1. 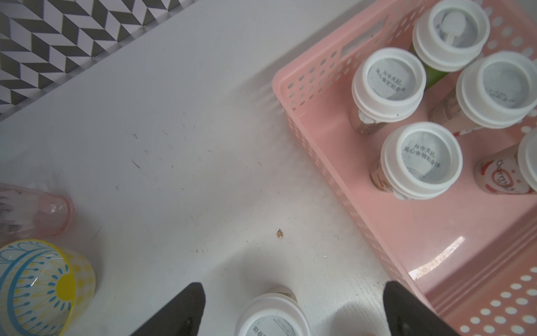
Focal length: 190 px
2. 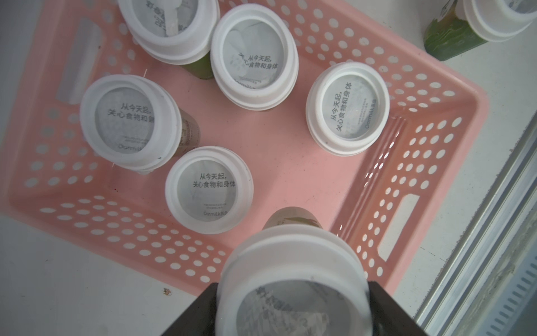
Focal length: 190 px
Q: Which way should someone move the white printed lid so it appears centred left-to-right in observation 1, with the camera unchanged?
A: left
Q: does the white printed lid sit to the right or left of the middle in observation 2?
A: left
